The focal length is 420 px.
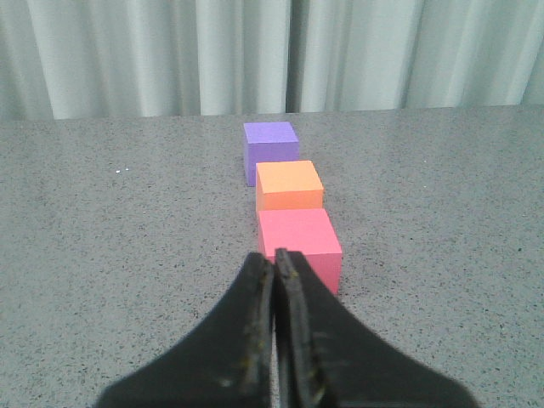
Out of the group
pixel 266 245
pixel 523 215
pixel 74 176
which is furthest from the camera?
pixel 74 176

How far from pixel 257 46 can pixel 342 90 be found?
181 millimetres

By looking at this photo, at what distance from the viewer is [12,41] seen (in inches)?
25.10

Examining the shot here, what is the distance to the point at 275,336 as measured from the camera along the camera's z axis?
111 mm

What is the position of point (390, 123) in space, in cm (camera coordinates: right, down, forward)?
(19.8, -10.3, 70.1)

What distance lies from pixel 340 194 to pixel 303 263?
40.6 cm

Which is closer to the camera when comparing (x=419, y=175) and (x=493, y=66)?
(x=419, y=175)

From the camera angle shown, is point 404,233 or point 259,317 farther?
point 404,233

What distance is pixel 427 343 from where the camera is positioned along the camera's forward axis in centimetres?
32.8

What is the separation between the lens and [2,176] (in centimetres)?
52.0

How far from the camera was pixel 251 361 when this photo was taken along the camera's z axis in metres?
0.067

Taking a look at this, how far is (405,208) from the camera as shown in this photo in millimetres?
486

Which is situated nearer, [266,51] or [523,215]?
[523,215]

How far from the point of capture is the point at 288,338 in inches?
3.50

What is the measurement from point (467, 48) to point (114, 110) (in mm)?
615

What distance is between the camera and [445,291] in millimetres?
375

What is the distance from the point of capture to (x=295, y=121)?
70.0 centimetres

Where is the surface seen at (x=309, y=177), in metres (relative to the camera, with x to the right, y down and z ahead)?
(0.037, -0.008, 0.420)

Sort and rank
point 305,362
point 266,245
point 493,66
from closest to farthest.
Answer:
point 305,362, point 266,245, point 493,66

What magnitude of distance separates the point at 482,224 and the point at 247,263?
427mm

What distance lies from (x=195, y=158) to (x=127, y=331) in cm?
29.0

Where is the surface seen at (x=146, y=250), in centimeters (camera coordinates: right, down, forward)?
(-12.4, 6.4, 41.1)

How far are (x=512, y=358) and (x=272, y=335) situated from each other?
30.1cm
